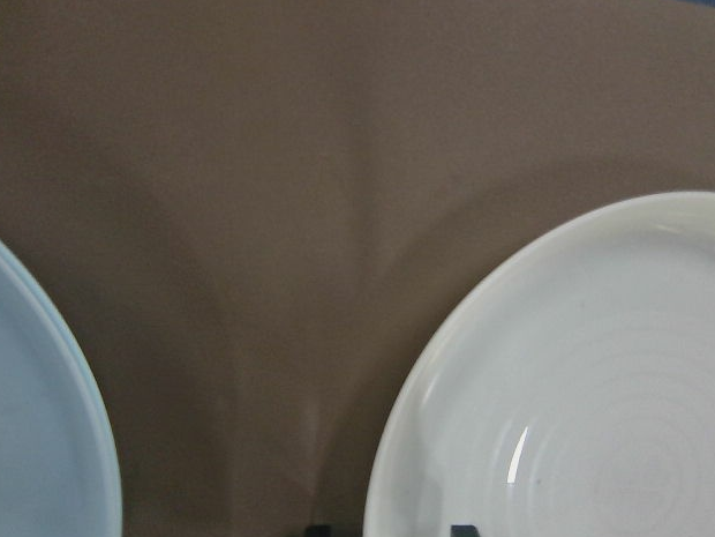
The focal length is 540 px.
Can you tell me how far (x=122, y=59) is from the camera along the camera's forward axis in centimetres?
13.1

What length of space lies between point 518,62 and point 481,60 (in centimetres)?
1.1

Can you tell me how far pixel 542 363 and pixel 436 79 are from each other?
0.269 feet

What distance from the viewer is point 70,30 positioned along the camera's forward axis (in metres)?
0.129

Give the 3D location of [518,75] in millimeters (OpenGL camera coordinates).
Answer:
(44, 53, -149)

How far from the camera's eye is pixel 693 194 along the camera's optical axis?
0.147 metres

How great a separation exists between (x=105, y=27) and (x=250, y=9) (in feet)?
0.114

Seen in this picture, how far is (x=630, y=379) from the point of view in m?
0.155

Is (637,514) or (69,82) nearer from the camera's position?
(69,82)

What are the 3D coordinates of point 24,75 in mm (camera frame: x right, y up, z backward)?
(-79, 45, -128)

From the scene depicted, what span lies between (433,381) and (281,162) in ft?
0.226

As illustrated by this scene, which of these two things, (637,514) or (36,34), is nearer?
(36,34)

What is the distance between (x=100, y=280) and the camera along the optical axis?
13.5 centimetres

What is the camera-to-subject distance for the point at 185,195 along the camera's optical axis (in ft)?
0.448

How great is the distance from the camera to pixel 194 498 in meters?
0.143

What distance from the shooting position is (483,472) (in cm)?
14.8

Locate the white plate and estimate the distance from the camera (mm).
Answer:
[518, 453], 151 mm
